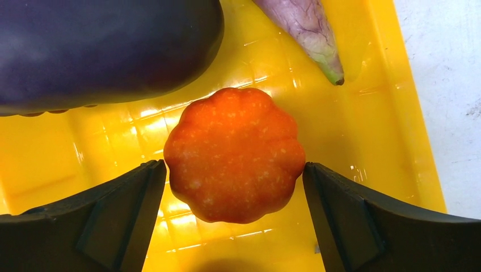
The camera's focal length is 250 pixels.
### To get the yellow tray at (71, 149) to the horizontal middle of the wrist-camera image, which way does it need to be moved sideways?
A. left
B. right
B

### From the dark eggplant, is the gripper toward the right or left edge of the image?
A. left
B. right
B

### To end up at the yellow tray at (71, 149), does the dark eggplant have to move farther from the camera or closer to it?
A. closer
B. farther
B

### To reach where the orange pumpkin sits, must the yellow tray at (71, 149) move closer to the camera or farther from the camera?
A. farther
B. closer
B

### In the wrist camera image, does the orange pumpkin need to be moved right or left to be at the yellow tray at (71, 149)?
A. right
B. left
B

### With the yellow tray at (71, 149) as the reference, is the dark eggplant down or up on screen?
A. up
B. down
A

### Is the dark eggplant located up or down from the orange pumpkin, as seen in the picture?
A. down
B. up
B

